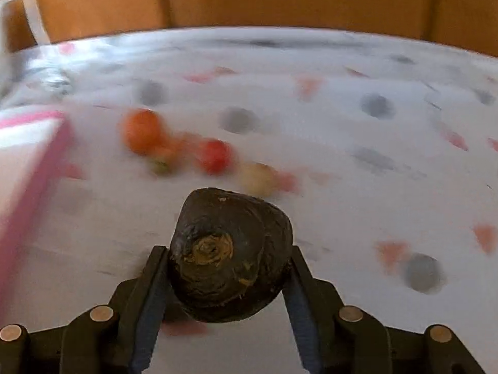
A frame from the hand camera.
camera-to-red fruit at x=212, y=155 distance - 238 mm.
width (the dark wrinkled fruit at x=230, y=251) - 42 mm.
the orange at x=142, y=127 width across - 37 mm.
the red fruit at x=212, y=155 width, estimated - 29 mm.
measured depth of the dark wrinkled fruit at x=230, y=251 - 101 mm.
